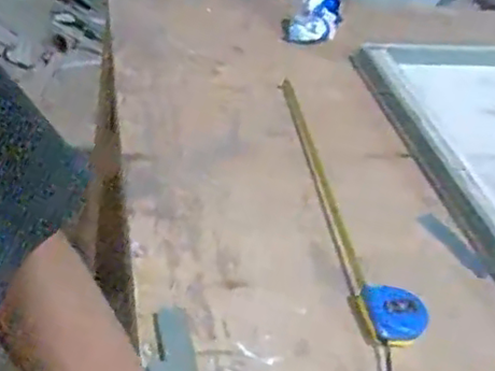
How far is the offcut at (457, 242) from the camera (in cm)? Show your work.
Edges: (423, 214), (487, 276)
Actual size ≈ 11.3 cm
Size in the image = √((487 − 423)² + (276 − 214)²) = 89 px
Focal length ≈ 670 px
Depth = focal length × actual size ÷ size in the image = 670 × 11.3 ÷ 89 = 85.1 cm
